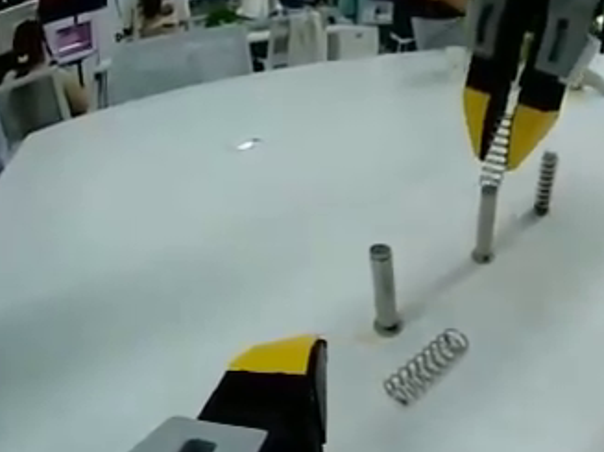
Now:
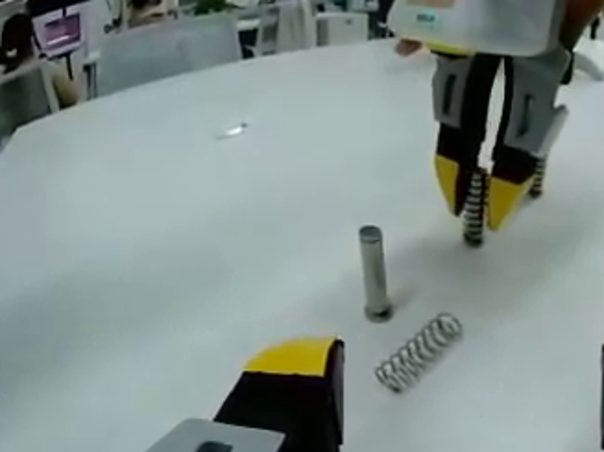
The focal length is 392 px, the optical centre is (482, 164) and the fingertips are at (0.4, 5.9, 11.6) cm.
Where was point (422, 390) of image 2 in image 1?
[428, 402]
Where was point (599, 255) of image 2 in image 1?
out of view
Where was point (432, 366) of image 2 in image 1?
[439, 379]
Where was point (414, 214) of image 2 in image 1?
[424, 232]
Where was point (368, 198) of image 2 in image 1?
[380, 214]
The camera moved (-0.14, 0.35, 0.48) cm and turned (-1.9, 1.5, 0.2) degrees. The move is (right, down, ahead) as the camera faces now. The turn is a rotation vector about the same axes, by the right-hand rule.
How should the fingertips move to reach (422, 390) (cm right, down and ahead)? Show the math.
In image 1: (428, 402)
Lens distortion: too large to triangulate
Estimated depth ≈ 16.4 cm
Right of the camera ≈ -2.9 cm
Down from the camera ≈ 10.8 cm
Offset = (right, down, depth) - fingertips = (-2.9, 10.8, 16.4) - (0.4, 5.9, 11.6) = (-3.3, 4.9, 4.8) cm
Is that point where the fingertips would close? no
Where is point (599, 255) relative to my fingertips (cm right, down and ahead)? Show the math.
In image 1: out of view, so can't triangulate
Estimated depth ≈ 27.4 cm
Right of the camera ≈ 8.6 cm
Down from the camera ≈ 6.7 cm
Offset = (right, down, depth) - fingertips = (8.6, 6.7, 27.4) - (0.4, 5.9, 11.6) = (8.2, 0.8, 15.8) cm
Is that point where the fingertips would close? no
